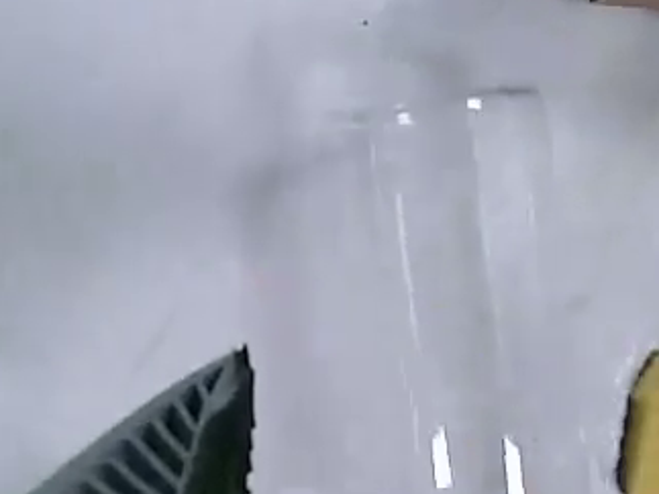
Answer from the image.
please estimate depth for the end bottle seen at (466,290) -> 0.194 metres
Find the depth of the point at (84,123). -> 0.194 metres
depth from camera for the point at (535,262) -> 0.193 metres
